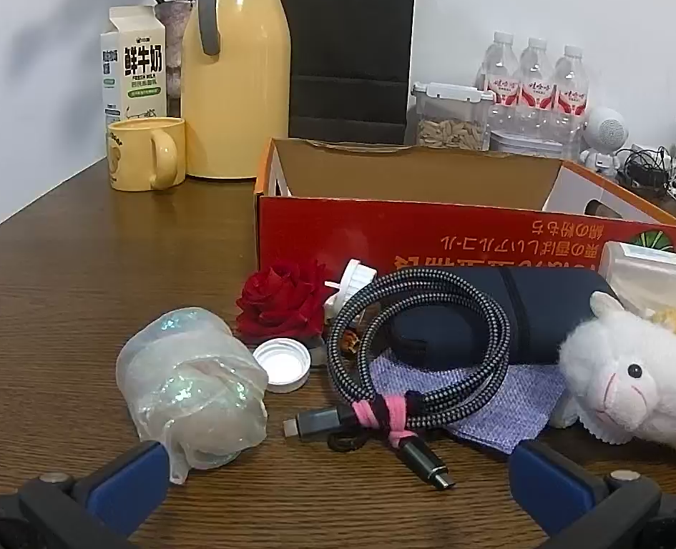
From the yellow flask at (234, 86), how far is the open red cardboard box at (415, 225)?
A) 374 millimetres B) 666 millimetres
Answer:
A
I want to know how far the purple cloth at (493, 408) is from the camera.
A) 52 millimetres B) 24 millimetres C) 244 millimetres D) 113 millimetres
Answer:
C
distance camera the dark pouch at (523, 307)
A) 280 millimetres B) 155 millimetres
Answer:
A
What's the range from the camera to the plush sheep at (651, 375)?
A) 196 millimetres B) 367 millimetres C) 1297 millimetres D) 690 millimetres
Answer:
A
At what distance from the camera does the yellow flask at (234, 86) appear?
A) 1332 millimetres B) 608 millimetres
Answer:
B
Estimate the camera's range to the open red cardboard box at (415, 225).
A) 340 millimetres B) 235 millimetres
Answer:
A
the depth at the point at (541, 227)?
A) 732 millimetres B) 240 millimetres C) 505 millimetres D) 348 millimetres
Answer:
D
